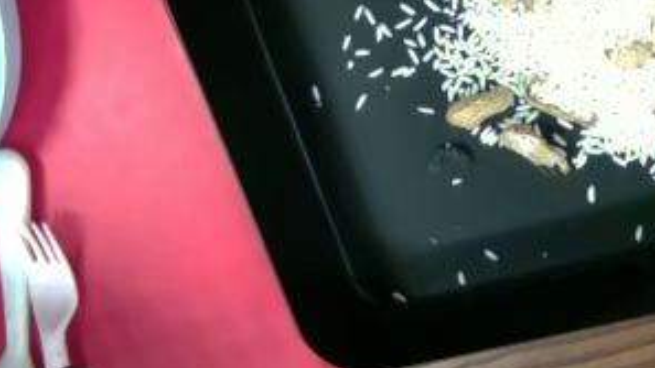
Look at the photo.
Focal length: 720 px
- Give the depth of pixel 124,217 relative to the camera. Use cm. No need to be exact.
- Roughly 34 cm
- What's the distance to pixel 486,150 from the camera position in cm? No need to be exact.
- Roughly 27 cm
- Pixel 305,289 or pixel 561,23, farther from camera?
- Pixel 305,289
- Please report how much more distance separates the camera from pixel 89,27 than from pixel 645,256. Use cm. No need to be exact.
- Roughly 6 cm
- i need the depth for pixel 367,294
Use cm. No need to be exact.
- Roughly 30 cm
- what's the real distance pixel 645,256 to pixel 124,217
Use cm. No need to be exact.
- Roughly 22 cm
